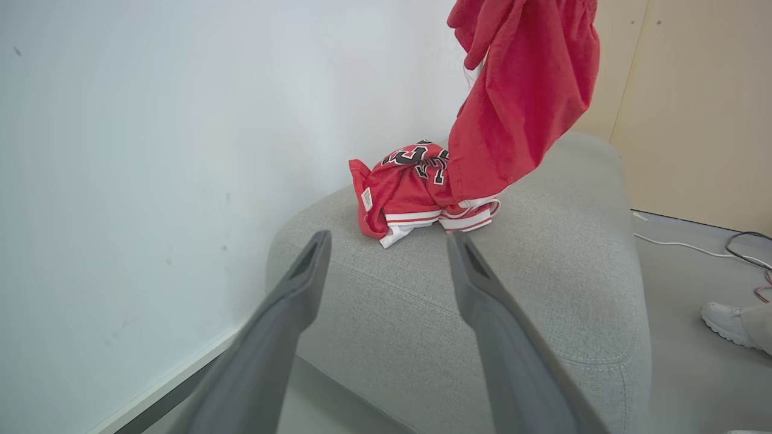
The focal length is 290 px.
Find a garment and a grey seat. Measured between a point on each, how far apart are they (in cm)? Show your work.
Garment: pixel (403, 188), depth ≈ 40.2 cm
Grey seat: pixel (387, 341), depth ≈ 36.6 cm
Gap across the image ≈ 19.8 cm
Depth gap = 40.2 − 36.6 = 3.6 cm
Distance = √(gap across the image² + depth gap²) = √(19.8² + 3.6²) = 20.1 cm
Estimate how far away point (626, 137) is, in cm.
123.6
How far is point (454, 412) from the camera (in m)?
0.34
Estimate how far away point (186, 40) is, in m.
0.41
